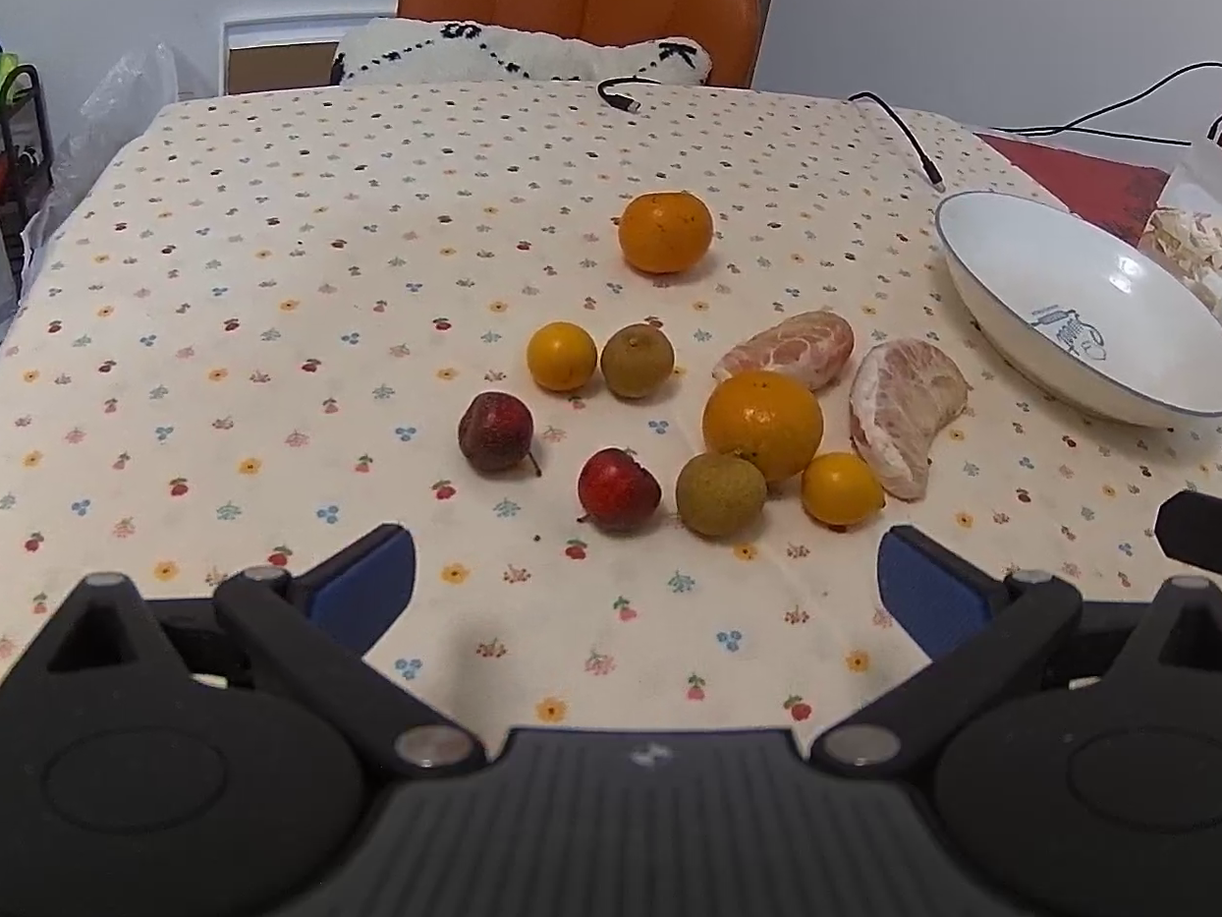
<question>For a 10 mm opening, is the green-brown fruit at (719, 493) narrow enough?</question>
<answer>no</answer>
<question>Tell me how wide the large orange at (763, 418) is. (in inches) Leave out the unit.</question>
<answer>1.6</answer>
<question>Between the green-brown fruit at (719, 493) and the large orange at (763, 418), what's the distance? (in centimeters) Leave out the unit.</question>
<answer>3.0</answer>
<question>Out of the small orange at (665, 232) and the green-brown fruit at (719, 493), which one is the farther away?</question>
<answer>small orange</answer>
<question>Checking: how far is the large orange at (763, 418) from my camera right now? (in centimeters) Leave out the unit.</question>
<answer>23.0</answer>
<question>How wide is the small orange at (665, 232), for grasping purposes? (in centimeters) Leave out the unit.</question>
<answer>4.2</answer>
